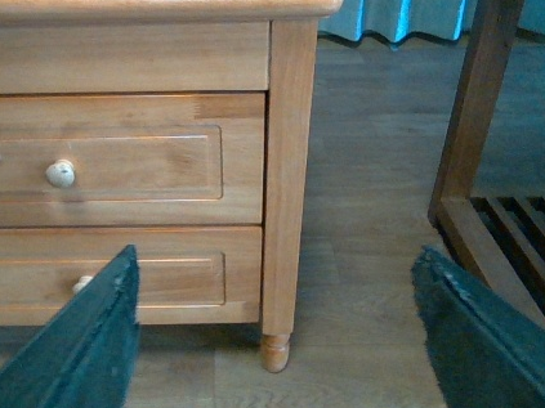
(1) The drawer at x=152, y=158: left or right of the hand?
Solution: left
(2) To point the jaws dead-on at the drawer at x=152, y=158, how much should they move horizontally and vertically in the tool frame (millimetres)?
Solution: 77 mm left; 181 mm down
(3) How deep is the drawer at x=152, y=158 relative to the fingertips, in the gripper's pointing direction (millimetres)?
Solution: approx. 327 mm
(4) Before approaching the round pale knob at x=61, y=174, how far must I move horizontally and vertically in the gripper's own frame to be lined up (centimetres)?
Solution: 15.7 cm left; 18.5 cm down
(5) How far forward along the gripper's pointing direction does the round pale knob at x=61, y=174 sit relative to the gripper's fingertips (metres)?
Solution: approx. 0.306 m
